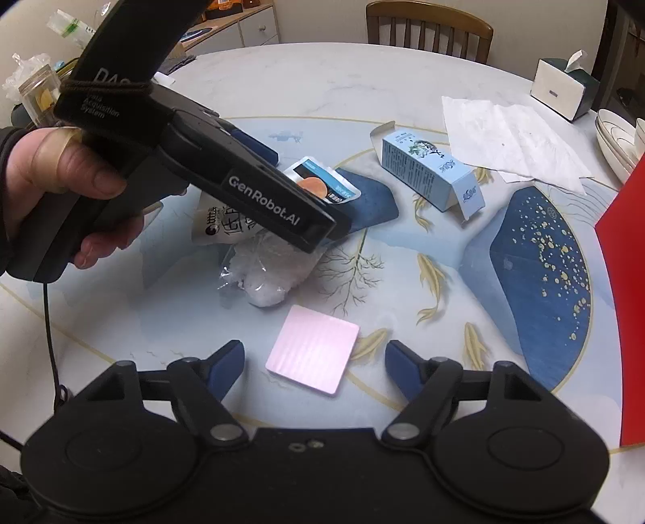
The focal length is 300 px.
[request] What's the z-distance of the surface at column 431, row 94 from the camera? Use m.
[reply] It's about 0.316 m away.
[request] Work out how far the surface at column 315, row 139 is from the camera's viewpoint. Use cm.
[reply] Roughly 27.6 cm.
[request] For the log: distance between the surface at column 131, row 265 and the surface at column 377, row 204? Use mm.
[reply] I get 209 mm.
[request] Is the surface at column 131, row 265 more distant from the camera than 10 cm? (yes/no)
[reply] Yes.
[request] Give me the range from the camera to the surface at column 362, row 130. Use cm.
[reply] The surface at column 362, row 130 sits about 27.8 cm away.
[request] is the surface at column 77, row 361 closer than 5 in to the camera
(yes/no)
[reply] No.
